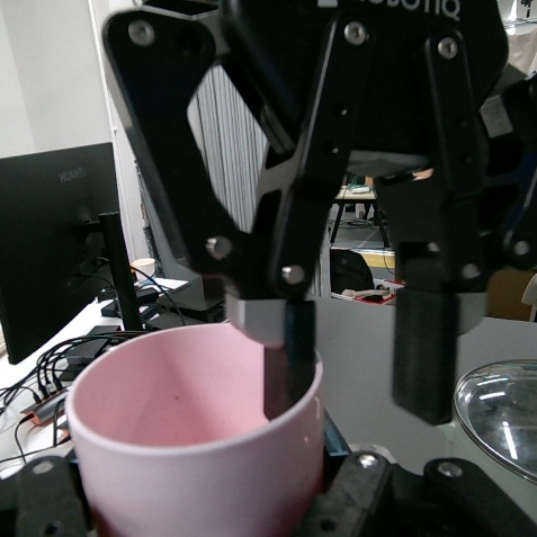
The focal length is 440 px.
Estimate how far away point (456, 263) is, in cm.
13.1
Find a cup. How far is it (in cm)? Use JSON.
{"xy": [182, 455], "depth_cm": 8.2}
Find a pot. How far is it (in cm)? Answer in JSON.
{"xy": [528, 423], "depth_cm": 46.1}
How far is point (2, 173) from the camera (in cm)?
66.5
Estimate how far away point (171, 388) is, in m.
0.141
